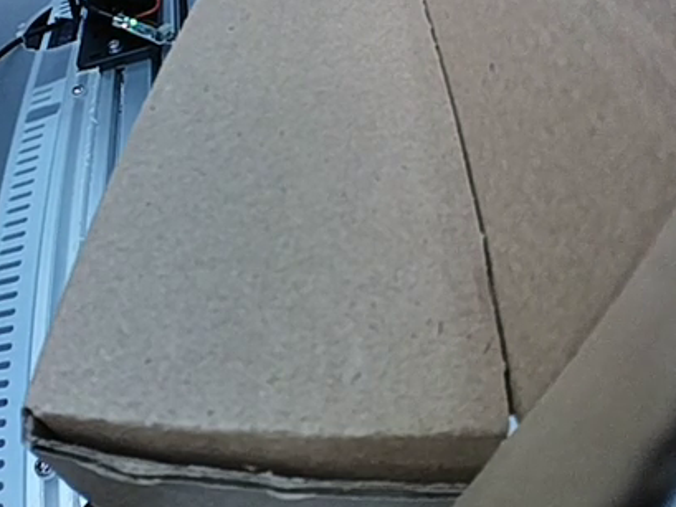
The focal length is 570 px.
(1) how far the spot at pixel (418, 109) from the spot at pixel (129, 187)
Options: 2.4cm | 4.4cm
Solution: 4.4cm
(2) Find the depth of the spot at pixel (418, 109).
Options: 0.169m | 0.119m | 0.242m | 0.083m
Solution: 0.083m
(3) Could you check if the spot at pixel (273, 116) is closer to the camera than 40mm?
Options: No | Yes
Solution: No
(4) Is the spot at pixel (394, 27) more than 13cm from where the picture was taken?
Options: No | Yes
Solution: No
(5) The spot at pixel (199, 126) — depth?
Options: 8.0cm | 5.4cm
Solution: 8.0cm
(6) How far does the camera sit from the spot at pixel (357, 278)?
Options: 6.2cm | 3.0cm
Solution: 6.2cm
